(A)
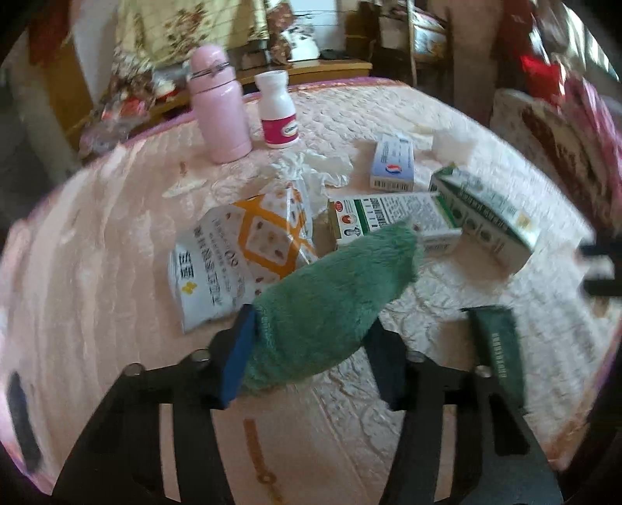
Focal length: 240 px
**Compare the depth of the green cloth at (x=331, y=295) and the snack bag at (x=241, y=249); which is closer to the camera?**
The green cloth.

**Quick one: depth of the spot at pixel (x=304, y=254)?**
15.5 cm.

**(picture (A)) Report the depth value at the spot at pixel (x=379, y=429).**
10.7 cm.

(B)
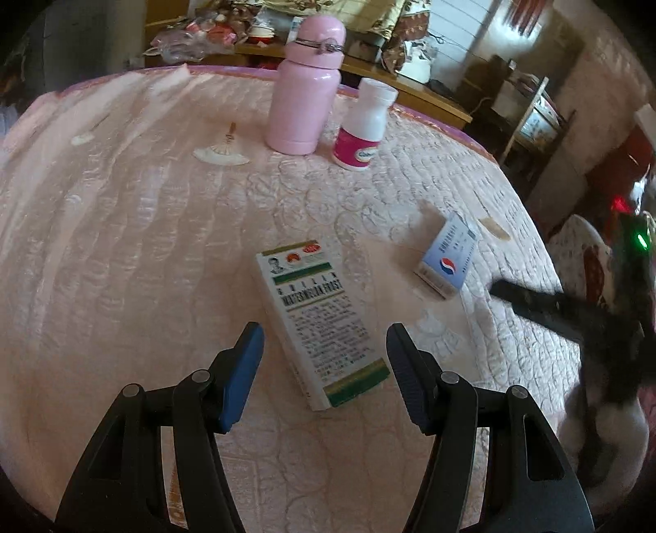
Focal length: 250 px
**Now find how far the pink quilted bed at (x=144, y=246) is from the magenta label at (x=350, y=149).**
22.6 cm.

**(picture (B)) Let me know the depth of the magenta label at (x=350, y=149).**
25.6 cm.

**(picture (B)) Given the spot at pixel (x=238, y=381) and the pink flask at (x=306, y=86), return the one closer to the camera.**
The spot at pixel (x=238, y=381).

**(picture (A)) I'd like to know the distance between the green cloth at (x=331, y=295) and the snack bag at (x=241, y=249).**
9.1 cm.

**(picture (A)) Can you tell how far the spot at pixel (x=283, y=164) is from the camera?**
21.9 cm.

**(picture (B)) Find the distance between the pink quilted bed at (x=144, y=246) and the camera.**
16.3 cm.

